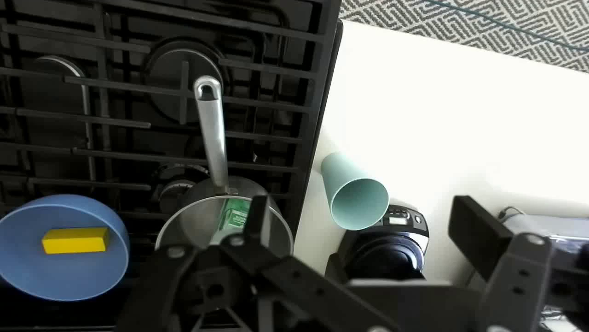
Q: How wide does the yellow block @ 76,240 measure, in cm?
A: 3.8 cm
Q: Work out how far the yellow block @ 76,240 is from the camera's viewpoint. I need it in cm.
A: 50.5 cm
